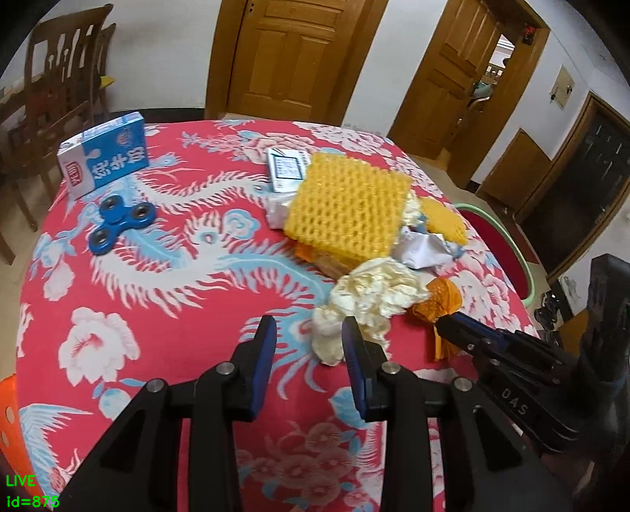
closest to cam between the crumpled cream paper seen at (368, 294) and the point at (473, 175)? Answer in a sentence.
Of the crumpled cream paper seen at (368, 294) and the point at (473, 175), the one in front from the camera's view is the crumpled cream paper seen at (368, 294).
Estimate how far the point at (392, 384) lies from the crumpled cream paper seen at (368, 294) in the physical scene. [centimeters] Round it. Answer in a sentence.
The 3D distance between the crumpled cream paper seen at (368, 294) and the point at (392, 384) comes to 7 centimeters.
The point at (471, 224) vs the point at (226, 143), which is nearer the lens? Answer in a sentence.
Between the point at (471, 224) and the point at (226, 143), the one closer to the camera is the point at (226, 143).
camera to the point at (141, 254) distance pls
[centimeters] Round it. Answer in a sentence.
Relative to the camera, the point at (141, 254) sits at a depth of 16 centimeters.
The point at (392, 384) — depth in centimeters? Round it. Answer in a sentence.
The camera is separated from the point at (392, 384) by 7 centimeters.
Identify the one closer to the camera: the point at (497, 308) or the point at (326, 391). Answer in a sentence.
Comparing the point at (497, 308) and the point at (326, 391), the smaller distance from the camera belongs to the point at (326, 391).
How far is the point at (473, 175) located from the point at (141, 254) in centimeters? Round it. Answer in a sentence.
The distance of the point at (473, 175) from the point at (141, 254) is about 250 centimeters.
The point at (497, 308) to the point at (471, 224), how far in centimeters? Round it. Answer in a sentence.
From the point at (497, 308) to the point at (471, 224) it is 28 centimeters.
